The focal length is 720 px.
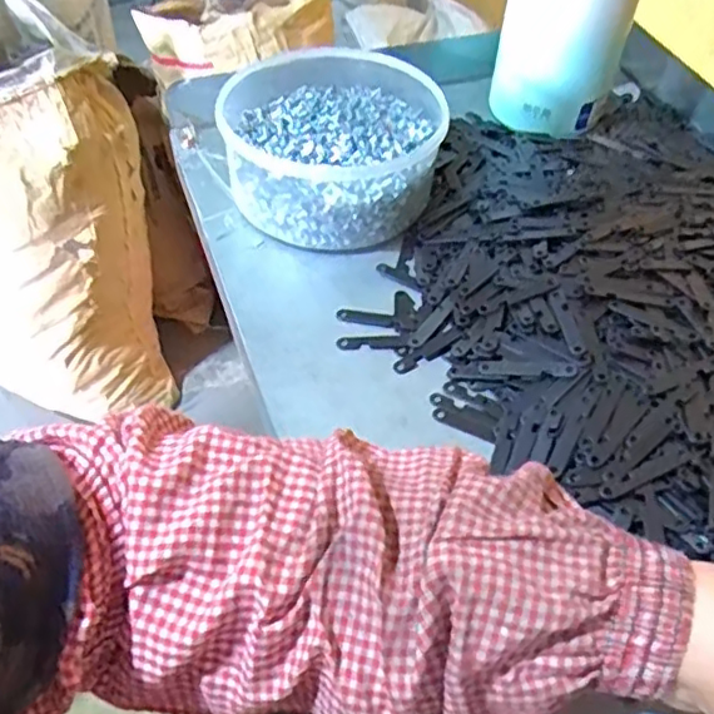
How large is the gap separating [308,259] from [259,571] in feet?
0.874

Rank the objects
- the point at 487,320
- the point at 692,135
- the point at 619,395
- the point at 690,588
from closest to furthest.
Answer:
the point at 690,588, the point at 619,395, the point at 487,320, the point at 692,135

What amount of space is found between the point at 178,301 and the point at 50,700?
1.334 metres

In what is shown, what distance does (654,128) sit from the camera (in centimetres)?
56.8

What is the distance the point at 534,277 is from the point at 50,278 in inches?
37.78

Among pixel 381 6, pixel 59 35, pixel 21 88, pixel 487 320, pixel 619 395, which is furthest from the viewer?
pixel 381 6

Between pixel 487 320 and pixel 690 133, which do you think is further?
pixel 690 133

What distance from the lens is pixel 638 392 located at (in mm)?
385

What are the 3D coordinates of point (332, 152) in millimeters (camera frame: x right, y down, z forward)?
(-16, -136, 480)

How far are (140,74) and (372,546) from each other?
1286 millimetres

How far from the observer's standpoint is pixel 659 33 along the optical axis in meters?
1.577

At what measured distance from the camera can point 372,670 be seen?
0.830 feet

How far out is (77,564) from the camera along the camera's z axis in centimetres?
24.8

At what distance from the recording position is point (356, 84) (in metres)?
0.533

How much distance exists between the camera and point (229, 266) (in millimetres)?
481

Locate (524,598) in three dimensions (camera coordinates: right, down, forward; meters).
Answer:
(0.055, 0.080, 0.238)

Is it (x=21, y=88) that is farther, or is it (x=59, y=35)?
(x=59, y=35)

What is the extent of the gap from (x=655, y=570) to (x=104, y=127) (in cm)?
108.1

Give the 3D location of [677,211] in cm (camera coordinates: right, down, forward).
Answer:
(21.4, -9.8, 48.3)

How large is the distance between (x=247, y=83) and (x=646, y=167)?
294mm

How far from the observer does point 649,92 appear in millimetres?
622

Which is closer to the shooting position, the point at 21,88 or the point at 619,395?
the point at 619,395

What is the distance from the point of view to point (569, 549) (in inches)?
9.94
